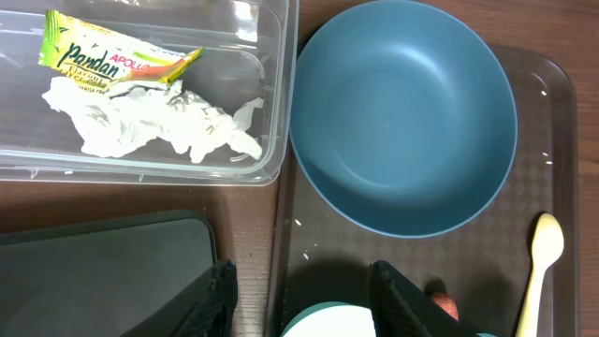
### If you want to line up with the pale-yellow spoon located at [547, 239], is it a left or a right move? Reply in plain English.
Aligning the TCP with the pale-yellow spoon located at [547, 239] requires a shift to the right.

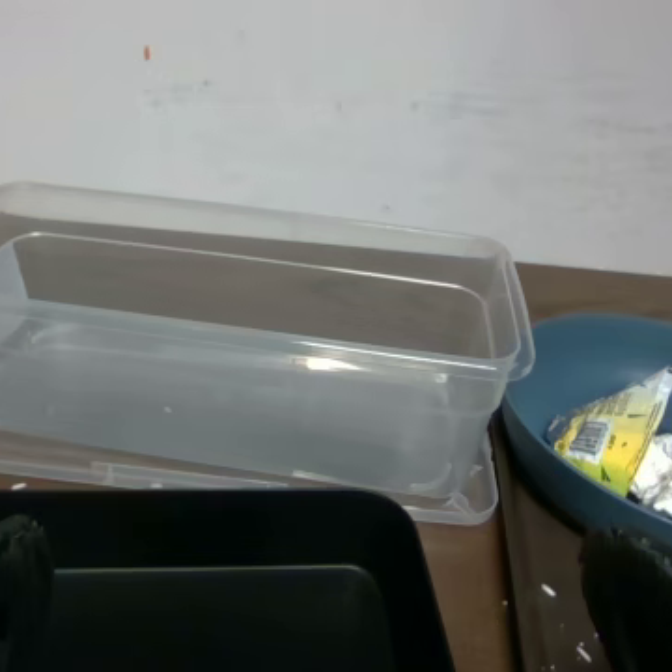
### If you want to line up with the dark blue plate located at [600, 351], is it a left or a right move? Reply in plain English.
Aligning the TCP with the dark blue plate located at [600, 351] requires a shift to the right.

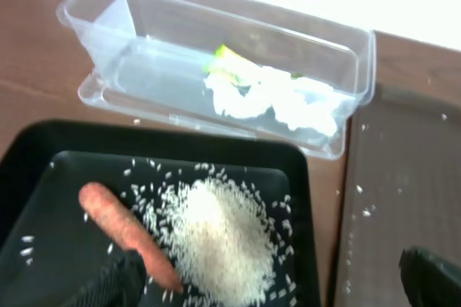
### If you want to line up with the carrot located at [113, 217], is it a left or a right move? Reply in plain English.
Aligning the TCP with the carrot located at [113, 217] requires a shift to the left.

